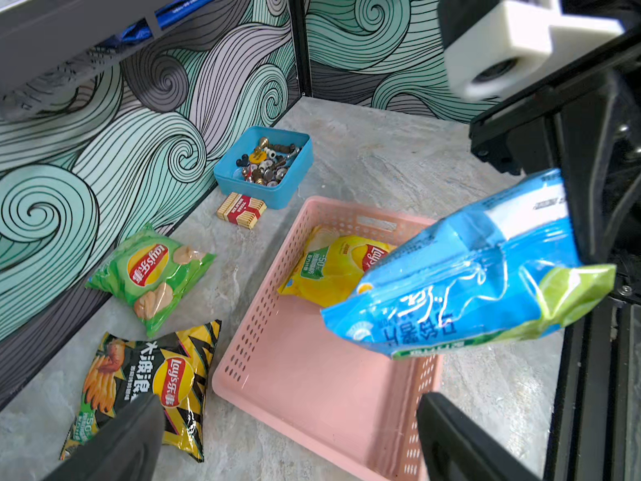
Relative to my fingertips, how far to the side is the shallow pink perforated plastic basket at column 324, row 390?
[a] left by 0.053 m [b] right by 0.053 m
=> [b] right by 0.053 m
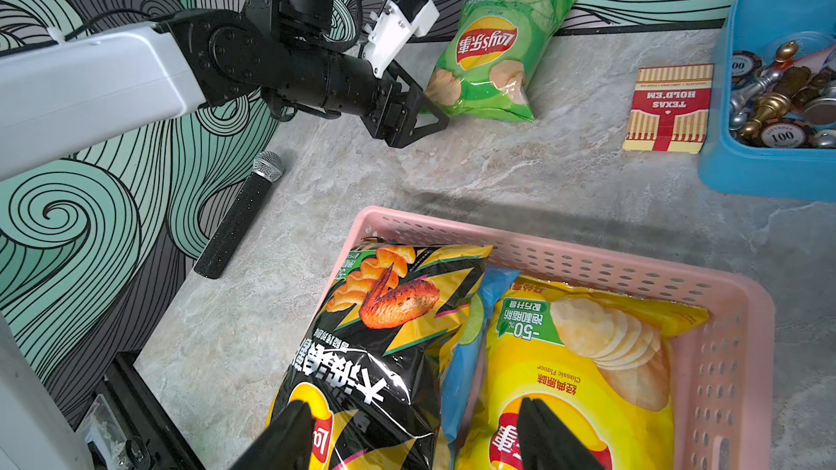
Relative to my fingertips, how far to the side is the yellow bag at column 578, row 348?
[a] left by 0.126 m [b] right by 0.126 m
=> [b] right by 0.126 m
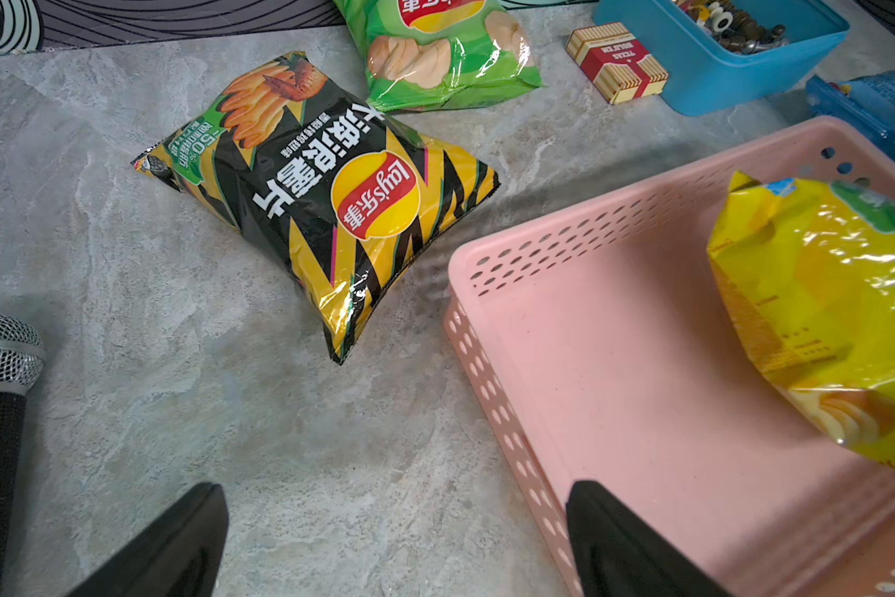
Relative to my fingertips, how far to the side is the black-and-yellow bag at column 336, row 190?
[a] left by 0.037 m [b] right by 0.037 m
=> [a] left by 0.037 m
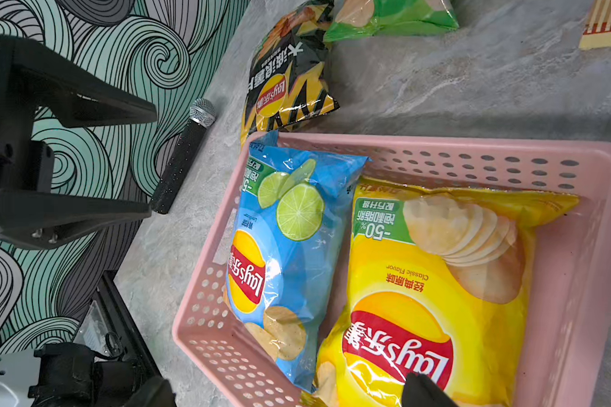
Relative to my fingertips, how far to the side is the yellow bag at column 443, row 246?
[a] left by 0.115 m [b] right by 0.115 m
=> [b] right by 0.115 m
